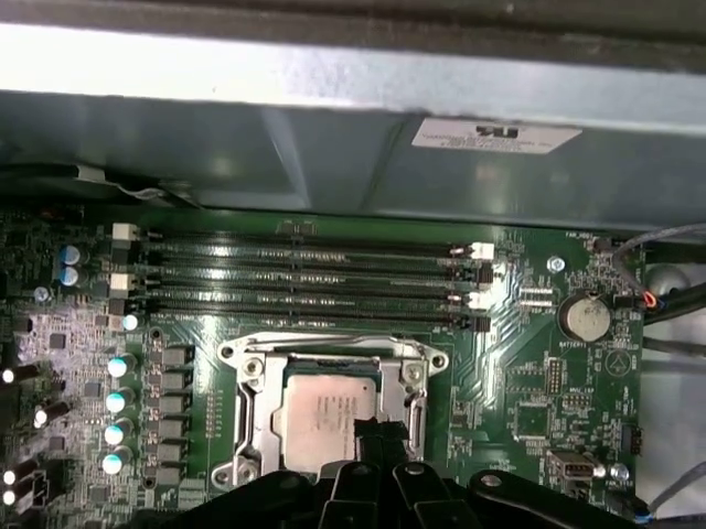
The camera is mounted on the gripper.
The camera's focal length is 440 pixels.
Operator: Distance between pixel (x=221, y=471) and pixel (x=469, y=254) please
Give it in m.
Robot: I get 0.144 m.
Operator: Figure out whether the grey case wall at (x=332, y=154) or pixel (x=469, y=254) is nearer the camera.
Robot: Closer: the grey case wall at (x=332, y=154)
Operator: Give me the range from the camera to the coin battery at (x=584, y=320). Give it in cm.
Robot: The depth is 19.4 cm.
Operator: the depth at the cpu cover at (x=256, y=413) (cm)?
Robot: Depth: 18.8 cm.
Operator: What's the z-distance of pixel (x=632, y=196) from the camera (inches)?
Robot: Looks like 5.3 in.
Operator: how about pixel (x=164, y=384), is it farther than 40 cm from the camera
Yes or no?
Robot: No.
